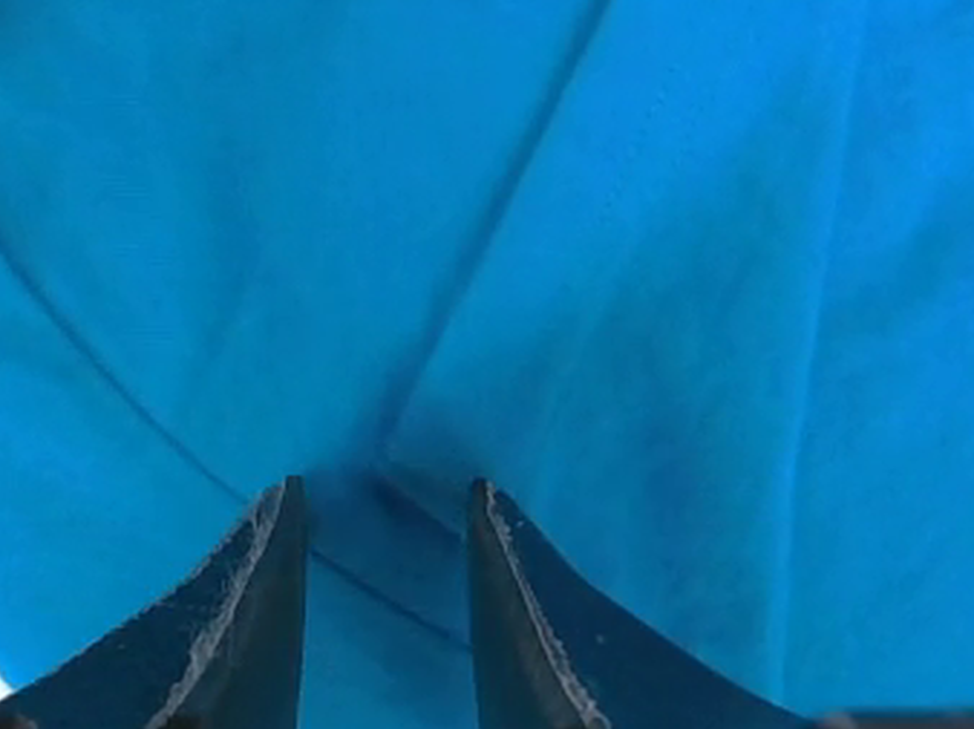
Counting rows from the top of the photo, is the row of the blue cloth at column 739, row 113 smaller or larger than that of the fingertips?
Smaller.
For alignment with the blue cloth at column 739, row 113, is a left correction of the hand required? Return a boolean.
False
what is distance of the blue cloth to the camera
0.161 m.
